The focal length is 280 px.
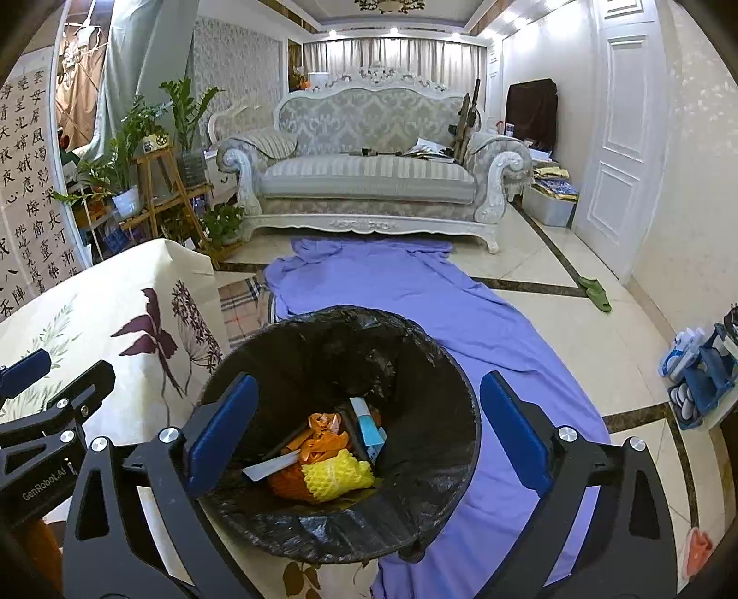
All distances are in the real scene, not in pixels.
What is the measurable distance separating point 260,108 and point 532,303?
3977 mm

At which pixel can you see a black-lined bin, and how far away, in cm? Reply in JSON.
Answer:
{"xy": [342, 443], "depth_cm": 30.6}

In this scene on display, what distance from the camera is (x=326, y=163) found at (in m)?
1.47

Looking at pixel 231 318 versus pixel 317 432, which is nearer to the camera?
pixel 317 432

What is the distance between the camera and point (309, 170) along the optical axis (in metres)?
1.46

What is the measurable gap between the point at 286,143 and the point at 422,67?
4354 mm

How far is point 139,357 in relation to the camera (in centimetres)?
18.3

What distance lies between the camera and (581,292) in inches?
51.52

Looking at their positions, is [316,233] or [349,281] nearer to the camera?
[349,281]

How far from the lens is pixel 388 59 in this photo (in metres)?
4.05

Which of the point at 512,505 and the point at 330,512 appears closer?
the point at 330,512

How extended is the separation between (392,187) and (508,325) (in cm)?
91.5

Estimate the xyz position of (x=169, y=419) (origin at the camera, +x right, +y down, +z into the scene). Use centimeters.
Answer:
(-16.7, 10.2, 17.9)

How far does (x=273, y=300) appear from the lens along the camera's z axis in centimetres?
123.4

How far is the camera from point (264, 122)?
3.13 meters

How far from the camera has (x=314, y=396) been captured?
36.1 cm

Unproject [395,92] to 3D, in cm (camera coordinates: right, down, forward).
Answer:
(19.6, -153.6, 172.2)

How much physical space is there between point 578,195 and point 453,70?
4.08 m
